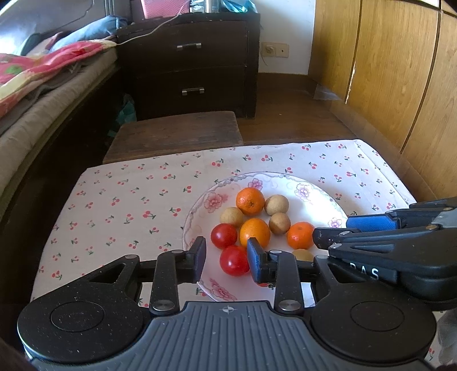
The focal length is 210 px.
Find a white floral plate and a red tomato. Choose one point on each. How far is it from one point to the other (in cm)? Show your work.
White floral plate: pixel (311, 205), depth ≈ 25.7 cm
Red tomato: pixel (224, 235), depth ≈ 21.6 cm
Offset across the image ≈ 11.3 cm
Depth offset = 25.7 - 21.6 = 4.1 cm
Total distance = √(offset across the image² + depth offset²) = √(11.3² + 4.1²) = 12.0 cm
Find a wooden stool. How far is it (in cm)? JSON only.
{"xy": [207, 130], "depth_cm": 42.1}
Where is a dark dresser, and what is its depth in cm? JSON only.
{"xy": [199, 63], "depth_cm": 73.2}
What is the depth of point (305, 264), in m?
0.096
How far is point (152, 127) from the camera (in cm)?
44.1
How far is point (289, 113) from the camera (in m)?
1.011
